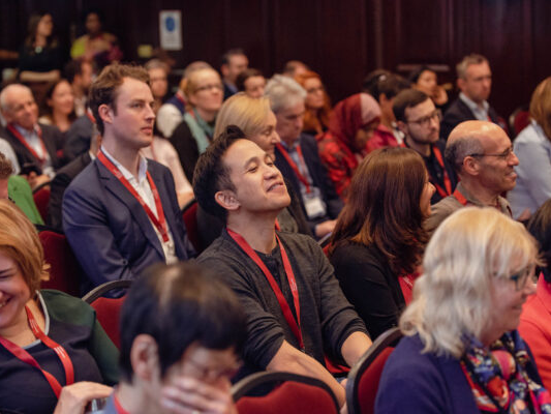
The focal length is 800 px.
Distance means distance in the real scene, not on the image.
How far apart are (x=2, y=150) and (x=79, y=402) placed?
11.7 ft

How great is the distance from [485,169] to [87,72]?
6399 mm

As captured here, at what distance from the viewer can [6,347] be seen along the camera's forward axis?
213 cm

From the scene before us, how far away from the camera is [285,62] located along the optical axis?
368 inches

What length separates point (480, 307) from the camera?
1796 mm

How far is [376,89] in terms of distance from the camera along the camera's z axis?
21.1 ft

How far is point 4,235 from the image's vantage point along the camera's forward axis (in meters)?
2.10

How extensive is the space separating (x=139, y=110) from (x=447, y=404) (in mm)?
2390

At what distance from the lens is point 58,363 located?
219cm

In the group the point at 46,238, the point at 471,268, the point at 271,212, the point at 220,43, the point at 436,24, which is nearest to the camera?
the point at 471,268

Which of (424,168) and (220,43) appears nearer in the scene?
(424,168)

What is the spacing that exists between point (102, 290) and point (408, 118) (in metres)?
2.63

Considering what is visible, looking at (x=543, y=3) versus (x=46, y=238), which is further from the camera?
(x=543, y=3)

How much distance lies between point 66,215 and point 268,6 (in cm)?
647

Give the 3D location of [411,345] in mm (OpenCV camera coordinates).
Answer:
(317, 320, 1853)

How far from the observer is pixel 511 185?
3.65 m

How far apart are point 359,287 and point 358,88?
19.8 feet

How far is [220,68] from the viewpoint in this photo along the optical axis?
10.1 metres

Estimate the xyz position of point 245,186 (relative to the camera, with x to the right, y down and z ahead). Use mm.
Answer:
(-104, -70, 2757)

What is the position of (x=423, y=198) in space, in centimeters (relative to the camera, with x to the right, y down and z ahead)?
(54, -3, 293)

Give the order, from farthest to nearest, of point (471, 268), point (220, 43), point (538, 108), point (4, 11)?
point (4, 11) → point (220, 43) → point (538, 108) → point (471, 268)

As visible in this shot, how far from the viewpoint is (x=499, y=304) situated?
1811 millimetres
